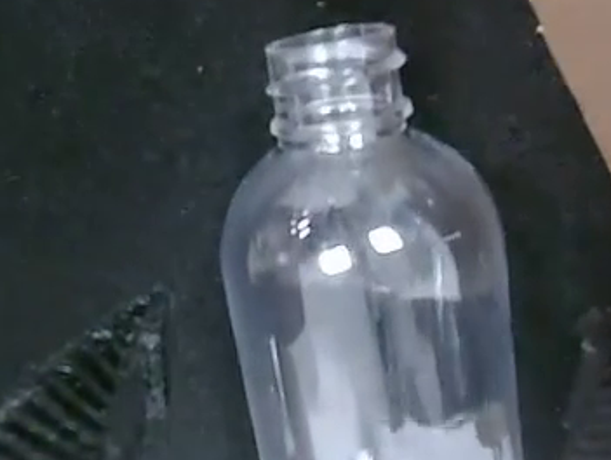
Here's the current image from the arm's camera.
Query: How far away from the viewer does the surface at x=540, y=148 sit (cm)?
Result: 13.9 cm
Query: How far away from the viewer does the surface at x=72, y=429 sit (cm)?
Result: 10.0 cm
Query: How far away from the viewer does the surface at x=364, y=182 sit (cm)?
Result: 11.5 cm
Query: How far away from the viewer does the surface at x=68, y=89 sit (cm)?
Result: 12.9 cm
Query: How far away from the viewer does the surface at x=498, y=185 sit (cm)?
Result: 14.0 cm
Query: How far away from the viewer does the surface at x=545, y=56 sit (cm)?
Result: 13.3 cm
